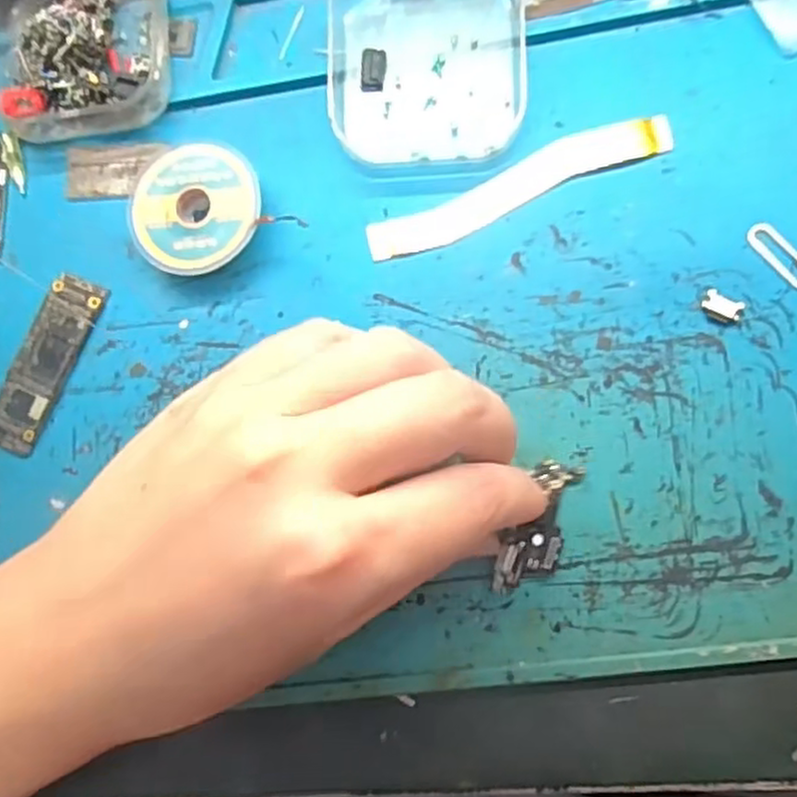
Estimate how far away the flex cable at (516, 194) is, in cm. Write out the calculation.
Endpoints: (369, 250), (668, 123)
Actual span ≈ 10.7 cm
Apparent span = √((668 − 369)² + (250 − 123)²) = 325 px
Focal length ≈ 700 px
Distance from the camera = focal length × actual span ÷ apparent span = 700 × 10.7 ÷ 325 = 23.0 cm
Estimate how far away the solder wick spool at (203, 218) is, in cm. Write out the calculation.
Endpoints: (195, 143), (195, 277)
Actual span ≈ 4.5 cm
Apparent span = 277 − 143 = 134 px
Distance from the camera = focal length × actual span ÷ apparent span = 700 × 4.5 ÷ 134 = 23.5 cm
